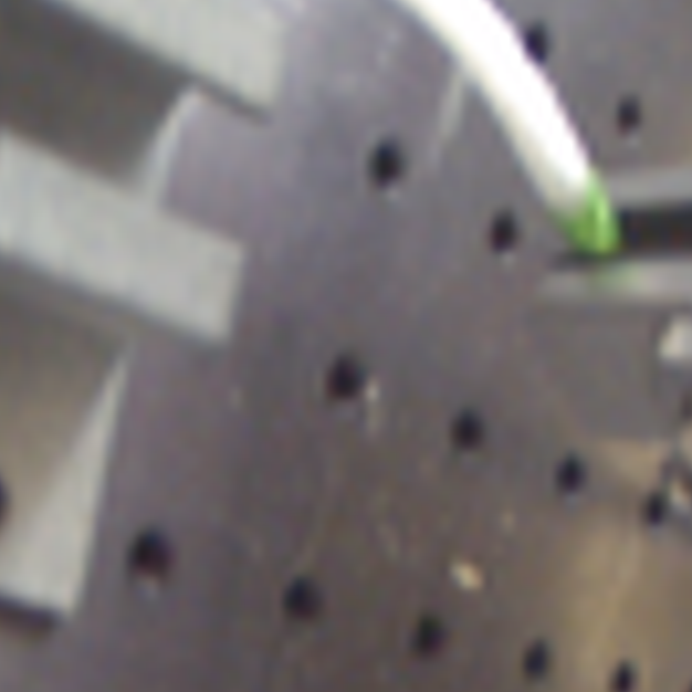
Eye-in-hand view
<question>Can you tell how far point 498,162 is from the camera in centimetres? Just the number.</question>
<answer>17.4</answer>
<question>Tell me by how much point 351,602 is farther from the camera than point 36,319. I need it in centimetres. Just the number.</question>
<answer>3.4</answer>
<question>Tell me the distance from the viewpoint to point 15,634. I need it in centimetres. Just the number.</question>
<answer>13.1</answer>
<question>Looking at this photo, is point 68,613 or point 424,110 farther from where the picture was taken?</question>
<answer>point 424,110</answer>
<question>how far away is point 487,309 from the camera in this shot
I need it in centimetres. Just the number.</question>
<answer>17.4</answer>
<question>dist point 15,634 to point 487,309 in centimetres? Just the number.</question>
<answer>8.2</answer>
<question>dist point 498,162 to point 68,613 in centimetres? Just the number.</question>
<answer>8.5</answer>
